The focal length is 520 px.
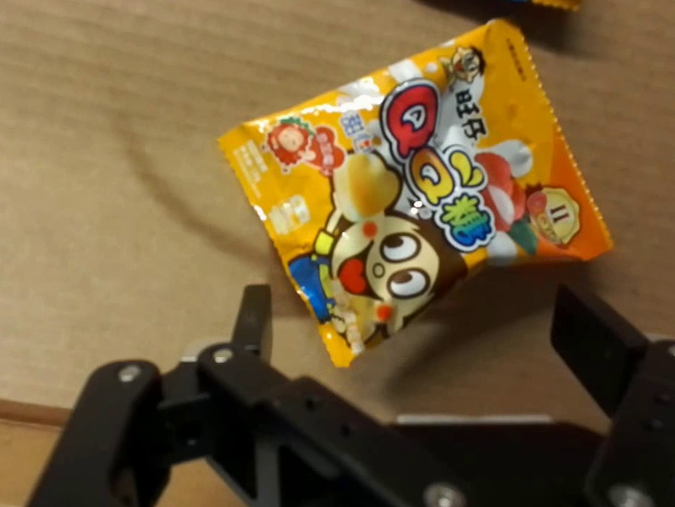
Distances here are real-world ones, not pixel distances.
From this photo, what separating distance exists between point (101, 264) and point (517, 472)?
0.147 metres

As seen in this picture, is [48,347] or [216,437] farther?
[48,347]

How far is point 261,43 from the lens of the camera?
0.181 metres

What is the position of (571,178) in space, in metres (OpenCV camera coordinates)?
(0.083, -0.027, 0.191)

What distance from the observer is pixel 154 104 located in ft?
0.581

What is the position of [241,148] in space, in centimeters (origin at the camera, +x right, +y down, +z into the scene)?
(-3.3, -3.6, 17.7)

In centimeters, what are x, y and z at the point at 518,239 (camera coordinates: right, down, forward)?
(6.0, -0.5, 17.8)

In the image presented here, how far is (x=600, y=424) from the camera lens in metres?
0.210

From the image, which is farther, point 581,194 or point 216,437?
point 581,194

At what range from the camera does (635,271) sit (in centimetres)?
20.8

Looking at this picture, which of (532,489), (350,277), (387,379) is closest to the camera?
(532,489)

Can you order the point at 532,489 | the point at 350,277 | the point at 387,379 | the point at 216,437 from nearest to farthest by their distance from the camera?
the point at 532,489
the point at 216,437
the point at 350,277
the point at 387,379

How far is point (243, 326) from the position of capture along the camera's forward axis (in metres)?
0.129

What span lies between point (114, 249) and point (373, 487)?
5.43 inches

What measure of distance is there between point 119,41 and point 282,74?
56mm

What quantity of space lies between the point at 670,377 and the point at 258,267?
0.124 metres

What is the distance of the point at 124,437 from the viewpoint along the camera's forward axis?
0.289 feet

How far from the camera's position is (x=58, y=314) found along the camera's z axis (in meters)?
0.176

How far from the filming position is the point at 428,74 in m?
0.178

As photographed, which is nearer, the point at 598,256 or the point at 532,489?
the point at 532,489

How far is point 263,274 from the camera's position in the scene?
0.610 ft

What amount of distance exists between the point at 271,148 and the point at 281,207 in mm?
20

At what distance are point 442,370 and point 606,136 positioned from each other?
10.8cm
